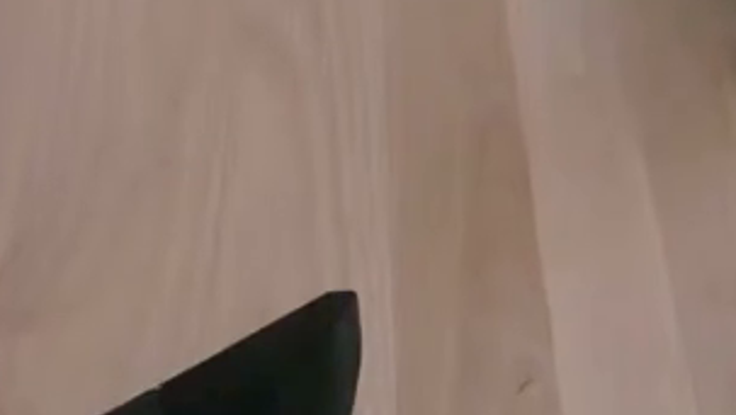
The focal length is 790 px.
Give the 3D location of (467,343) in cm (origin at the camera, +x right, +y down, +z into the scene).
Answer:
(2.8, 3.8, 21.8)

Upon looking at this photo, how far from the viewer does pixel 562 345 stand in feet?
0.736

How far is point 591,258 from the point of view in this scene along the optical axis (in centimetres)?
24.2

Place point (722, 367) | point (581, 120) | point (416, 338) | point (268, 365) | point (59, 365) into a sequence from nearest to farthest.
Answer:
point (268, 365), point (59, 365), point (416, 338), point (722, 367), point (581, 120)

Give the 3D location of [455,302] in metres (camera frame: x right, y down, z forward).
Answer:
(0.025, 0.027, 0.223)

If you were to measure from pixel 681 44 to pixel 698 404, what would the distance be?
152 millimetres

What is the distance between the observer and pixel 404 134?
0.246m

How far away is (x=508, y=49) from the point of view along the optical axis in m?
0.275

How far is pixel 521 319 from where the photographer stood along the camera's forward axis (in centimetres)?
22.6

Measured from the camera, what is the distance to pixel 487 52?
27.2 centimetres

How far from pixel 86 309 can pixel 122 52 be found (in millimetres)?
76

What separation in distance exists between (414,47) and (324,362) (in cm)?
18.7

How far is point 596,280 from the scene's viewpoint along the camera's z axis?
0.239m

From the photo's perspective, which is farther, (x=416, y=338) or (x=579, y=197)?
(x=579, y=197)

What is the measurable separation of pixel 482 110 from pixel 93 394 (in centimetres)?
14.0

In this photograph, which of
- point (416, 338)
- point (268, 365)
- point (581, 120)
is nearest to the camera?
point (268, 365)

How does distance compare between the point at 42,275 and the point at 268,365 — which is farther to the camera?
the point at 42,275

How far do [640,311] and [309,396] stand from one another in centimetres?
17.3

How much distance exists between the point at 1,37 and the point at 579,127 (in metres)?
0.174

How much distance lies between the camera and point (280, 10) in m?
0.256

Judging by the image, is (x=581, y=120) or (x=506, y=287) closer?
(x=506, y=287)

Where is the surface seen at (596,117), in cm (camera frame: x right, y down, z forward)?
(8.2, -3.2, 27.2)

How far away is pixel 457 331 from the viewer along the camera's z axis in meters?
0.219
